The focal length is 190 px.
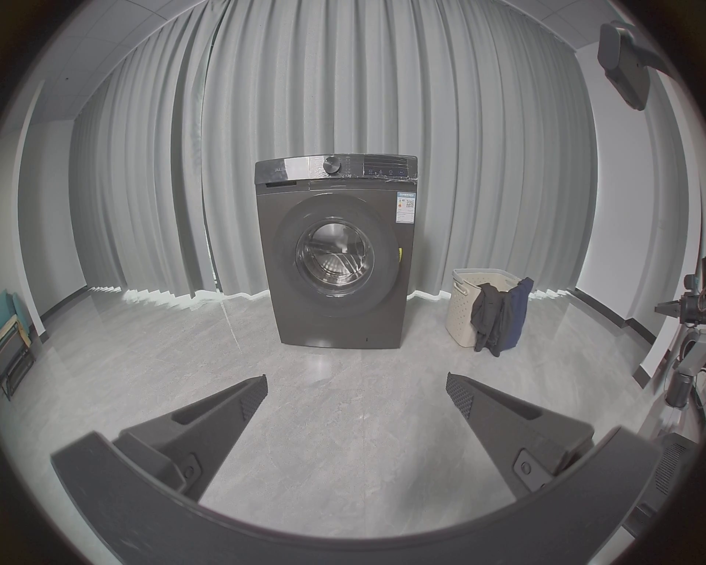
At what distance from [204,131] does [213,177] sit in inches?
13.64

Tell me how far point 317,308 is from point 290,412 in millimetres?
412

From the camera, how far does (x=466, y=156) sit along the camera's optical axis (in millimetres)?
1004

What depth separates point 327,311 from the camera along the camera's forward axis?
2.524ft

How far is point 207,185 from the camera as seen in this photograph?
40.90 inches

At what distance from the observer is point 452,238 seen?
49.68 inches

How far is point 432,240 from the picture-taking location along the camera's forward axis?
1.254 meters

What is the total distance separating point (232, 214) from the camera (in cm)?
115.0

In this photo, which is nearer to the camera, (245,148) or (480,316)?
(480,316)

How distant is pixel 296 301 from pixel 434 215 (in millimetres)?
1040

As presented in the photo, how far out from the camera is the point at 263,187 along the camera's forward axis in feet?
2.032

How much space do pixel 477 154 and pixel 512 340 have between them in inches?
44.74

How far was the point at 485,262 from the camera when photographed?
1.257m

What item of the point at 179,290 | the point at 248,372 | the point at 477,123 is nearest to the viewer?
the point at 248,372

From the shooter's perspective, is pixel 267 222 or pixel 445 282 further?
pixel 445 282

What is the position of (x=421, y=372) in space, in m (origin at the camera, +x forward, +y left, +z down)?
(0.764, -0.302, 0.396)

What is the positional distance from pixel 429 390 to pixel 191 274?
1.731 metres

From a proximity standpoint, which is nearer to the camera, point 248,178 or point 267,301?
point 248,178

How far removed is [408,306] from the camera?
1.279 m

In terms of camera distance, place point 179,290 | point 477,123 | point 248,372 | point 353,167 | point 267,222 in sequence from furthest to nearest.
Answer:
point 179,290 → point 477,123 → point 248,372 → point 267,222 → point 353,167

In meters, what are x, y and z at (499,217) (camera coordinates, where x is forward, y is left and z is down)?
(1.182, -1.118, -0.491)

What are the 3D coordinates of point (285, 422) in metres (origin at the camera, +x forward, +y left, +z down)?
(0.556, 0.232, 0.488)

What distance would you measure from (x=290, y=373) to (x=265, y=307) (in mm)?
652
